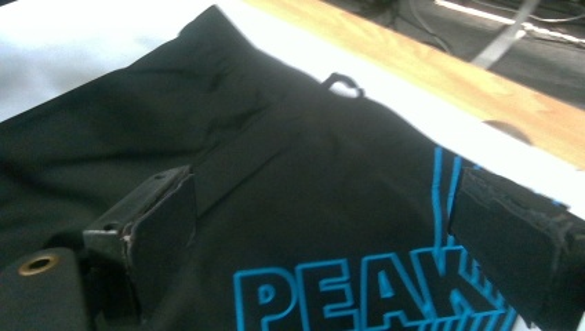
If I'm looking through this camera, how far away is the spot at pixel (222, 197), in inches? I'd estimate 7.7 in.
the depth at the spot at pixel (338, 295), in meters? About 0.164 m from the camera.
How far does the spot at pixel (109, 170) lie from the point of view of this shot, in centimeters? The camera is 21.6 cm from the spot at pixel (109, 170).
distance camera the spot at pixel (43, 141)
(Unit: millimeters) The camera is 235 mm from the spot at pixel (43, 141).
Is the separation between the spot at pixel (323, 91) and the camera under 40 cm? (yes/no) Yes.
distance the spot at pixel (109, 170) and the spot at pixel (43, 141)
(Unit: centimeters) About 7.0 cm, straight-line.
